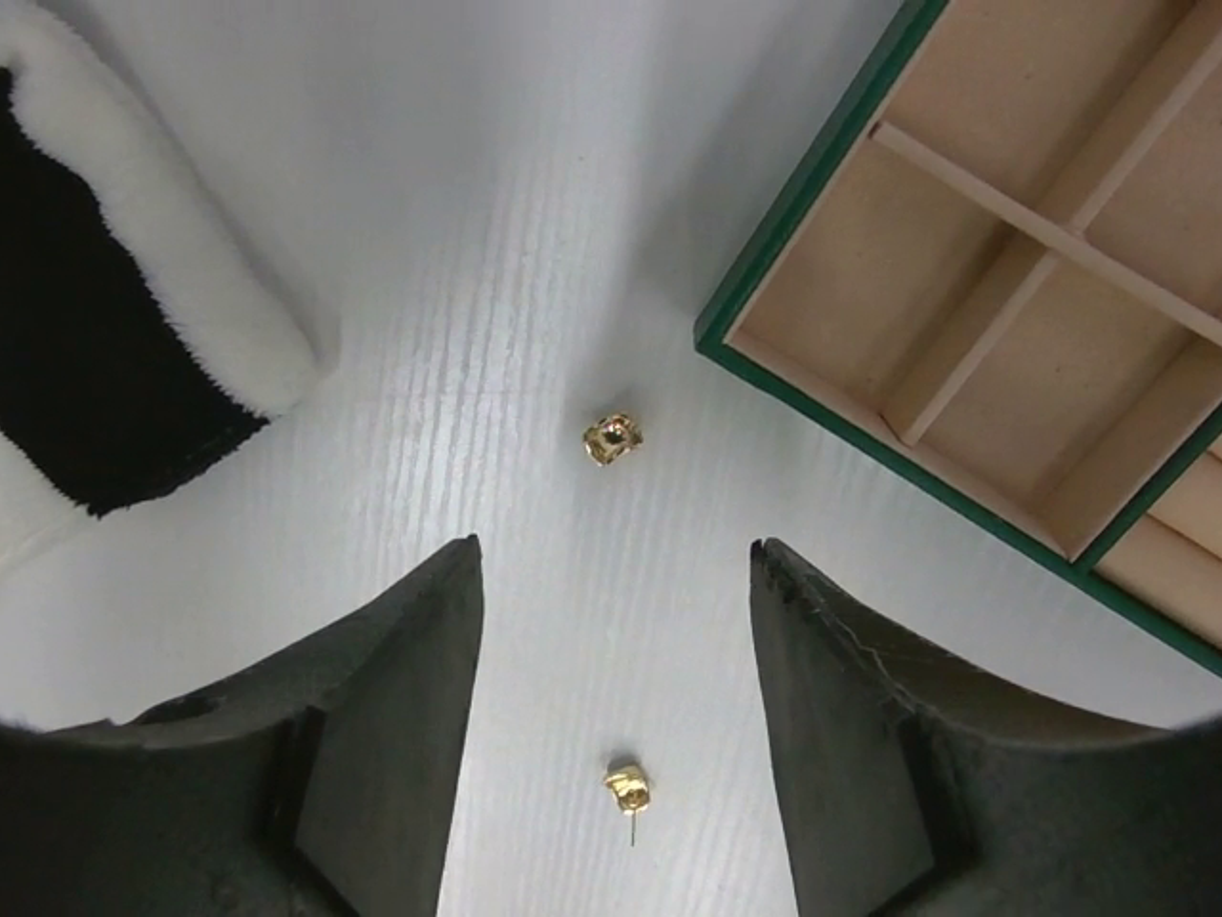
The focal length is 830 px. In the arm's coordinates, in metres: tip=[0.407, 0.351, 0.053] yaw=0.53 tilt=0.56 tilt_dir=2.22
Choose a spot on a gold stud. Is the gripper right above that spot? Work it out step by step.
Gold stud: at (611, 438)
Spot straight below the gripper: (628, 479)
Gap right in the image ≈ -0.003 m
Gap up in the image ≈ 0.011 m
Image right, in the arm's axes = (cos(yaw), sin(yaw)) = (cos(0.53), sin(0.53)) = (0.863, 0.506)
Image up, in the arm's axes = (-sin(yaw), cos(yaw)) = (-0.506, 0.863)
Move = gap right · image right + gap up · image up = -0.003 · (0.863, 0.506) + 0.011 · (-0.506, 0.863) = (-0.008, 0.008) m
Goal = tip + move = (0.407, 0.351) + (-0.008, 0.008) = (0.399, 0.359) m
Length of the move = √((-0.008)² + 0.008²) = 0.011 m
Lined up (within 0.02 m)? 0.011 < 0.02, so yes
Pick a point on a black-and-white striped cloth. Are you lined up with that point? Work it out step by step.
Black-and-white striped cloth: at (62, 348)
Spot straight below the gripper: (628, 479)
Gap right in the image ≈ -0.118 m
Gap up in the image ≈ 0.032 m
Image right, in the arm's axes = (cos(yaw), sin(yaw)) = (cos(0.53), sin(0.53)) = (0.863, 0.506)
Image up, in the arm's axes = (-sin(yaw), cos(yaw)) = (-0.506, 0.863)
Move = gap right · image right + gap up · image up = -0.118 · (0.863, 0.506) + 0.032 · (-0.506, 0.863) = (-0.118, -0.032) m
Goal = tip + move = (0.407, 0.351) + (-0.118, -0.032) = (0.289, 0.319) m
Length of the move = √((-0.118)² + (-0.032)²) = 0.122 m
Lined up (within 0.02 m)? 0.122 ≥ 0.02, so no
